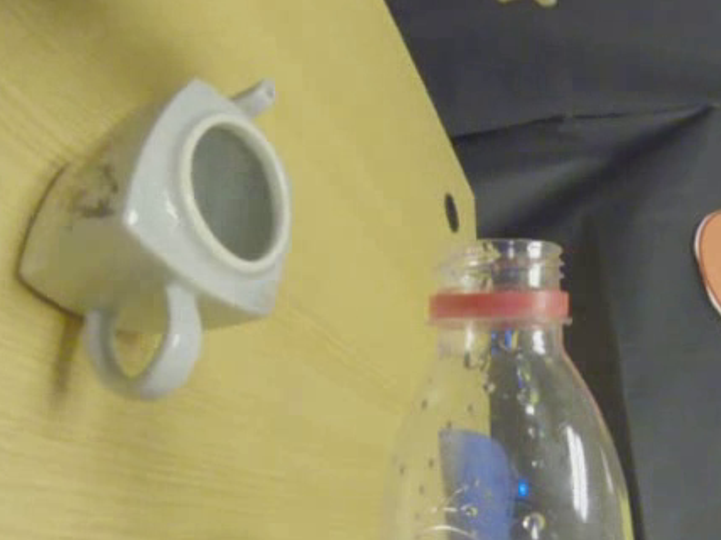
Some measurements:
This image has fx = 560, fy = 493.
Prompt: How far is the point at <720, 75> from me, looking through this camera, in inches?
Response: approx. 28.8 inches

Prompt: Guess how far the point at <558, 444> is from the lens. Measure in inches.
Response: approx. 3.7 inches

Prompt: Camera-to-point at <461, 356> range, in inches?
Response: approx. 4.2 inches

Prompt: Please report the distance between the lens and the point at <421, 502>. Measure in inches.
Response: approx. 3.9 inches

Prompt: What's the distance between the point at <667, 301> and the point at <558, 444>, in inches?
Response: approx. 24.9 inches

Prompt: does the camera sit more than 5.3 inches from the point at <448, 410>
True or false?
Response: false

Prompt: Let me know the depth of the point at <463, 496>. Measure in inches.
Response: approx. 3.7 inches

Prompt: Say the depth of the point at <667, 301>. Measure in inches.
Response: approx. 24.6 inches

